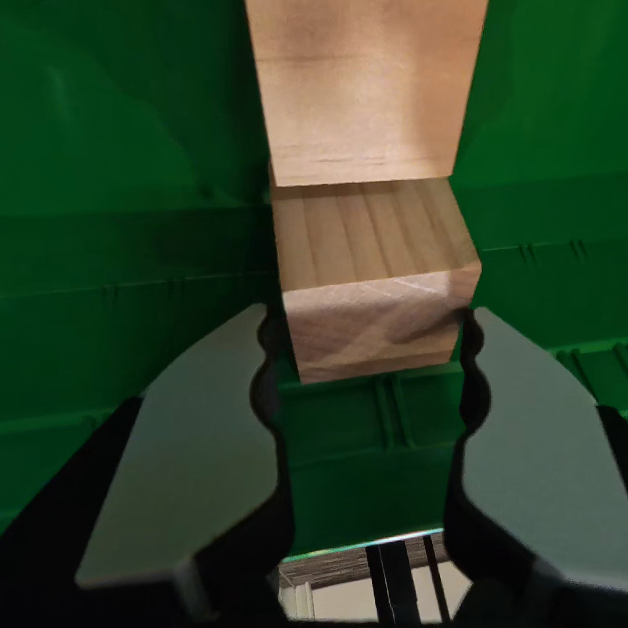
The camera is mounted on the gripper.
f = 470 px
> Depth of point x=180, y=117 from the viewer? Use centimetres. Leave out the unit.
13.2
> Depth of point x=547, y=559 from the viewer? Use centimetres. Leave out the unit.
5.9
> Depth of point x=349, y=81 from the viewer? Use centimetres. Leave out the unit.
8.7
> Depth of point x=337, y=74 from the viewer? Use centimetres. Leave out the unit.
8.6
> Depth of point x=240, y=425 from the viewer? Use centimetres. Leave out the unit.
8.8
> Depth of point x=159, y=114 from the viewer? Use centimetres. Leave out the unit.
13.2
